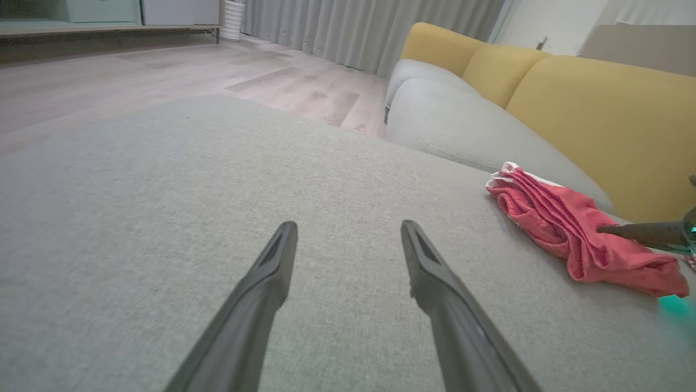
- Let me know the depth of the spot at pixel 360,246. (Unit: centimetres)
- around 21.9 cm
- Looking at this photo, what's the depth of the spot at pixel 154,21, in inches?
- around 70.6 in
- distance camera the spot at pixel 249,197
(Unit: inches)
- around 9.2 in
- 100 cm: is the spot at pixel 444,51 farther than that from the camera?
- yes
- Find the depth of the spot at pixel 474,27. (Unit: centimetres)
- around 309.5 cm
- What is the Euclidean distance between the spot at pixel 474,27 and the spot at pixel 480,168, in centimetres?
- around 343.8 cm
